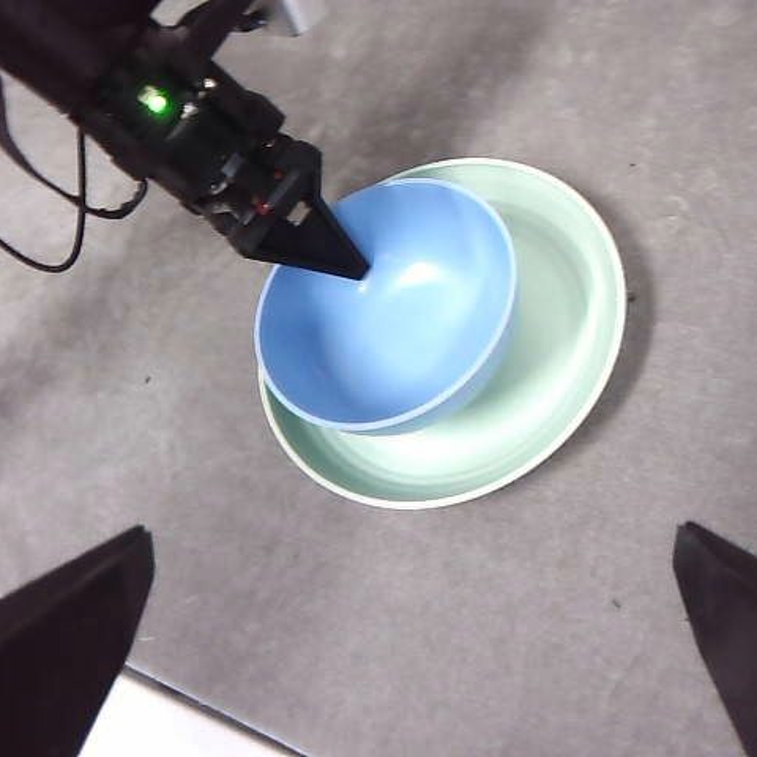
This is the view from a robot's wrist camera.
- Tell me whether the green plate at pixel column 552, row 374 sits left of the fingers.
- no
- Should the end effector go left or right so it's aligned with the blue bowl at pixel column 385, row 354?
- left
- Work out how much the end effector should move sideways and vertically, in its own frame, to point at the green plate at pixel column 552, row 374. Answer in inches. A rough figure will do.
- 3 inches right, 2 inches down
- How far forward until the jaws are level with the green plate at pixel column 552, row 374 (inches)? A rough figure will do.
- 9 inches
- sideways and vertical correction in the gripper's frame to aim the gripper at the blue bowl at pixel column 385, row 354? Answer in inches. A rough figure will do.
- 1 inch left, 2 inches down
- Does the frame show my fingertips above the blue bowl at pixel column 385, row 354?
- no
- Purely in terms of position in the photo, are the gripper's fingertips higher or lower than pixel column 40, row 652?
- higher
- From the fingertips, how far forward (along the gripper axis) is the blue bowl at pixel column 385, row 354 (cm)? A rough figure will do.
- 26 centimeters
